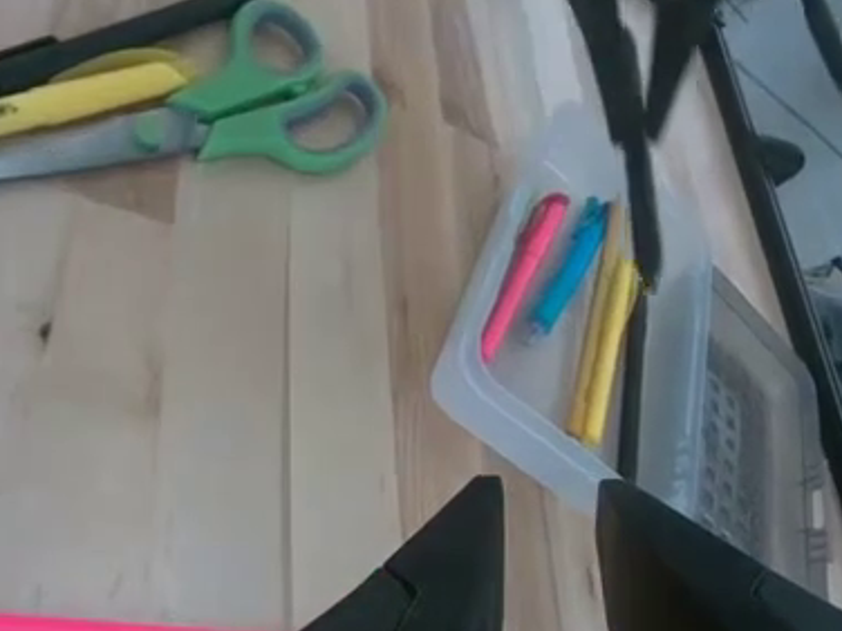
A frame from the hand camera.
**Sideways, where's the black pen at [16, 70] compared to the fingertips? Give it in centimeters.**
Best guess: 15.6 cm to the left.

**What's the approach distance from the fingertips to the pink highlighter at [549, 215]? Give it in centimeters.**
It's 29.4 cm.

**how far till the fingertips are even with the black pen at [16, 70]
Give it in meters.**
It's 0.147 m.

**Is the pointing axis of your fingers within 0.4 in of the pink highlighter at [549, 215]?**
No.

